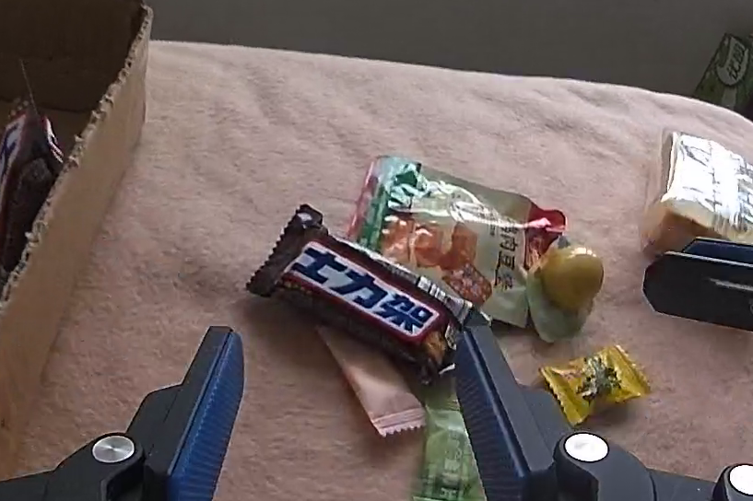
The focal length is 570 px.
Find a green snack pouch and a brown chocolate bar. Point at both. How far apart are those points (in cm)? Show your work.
Green snack pouch: at (450, 490), depth ≈ 16.3 cm
Brown chocolate bar: at (322, 273), depth ≈ 19.7 cm
Gap in the image plane ≈ 8.0 cm
Depth gap = 19.7 - 16.3 = 3.4 cm
Distance = sqrt(gap in the image plane^2 + depth gap^2) = sqrt(8.0^2 + 3.4^2) = 8.7 cm
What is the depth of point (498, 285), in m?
0.226
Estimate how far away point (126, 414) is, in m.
0.160
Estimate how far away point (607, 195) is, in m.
0.303
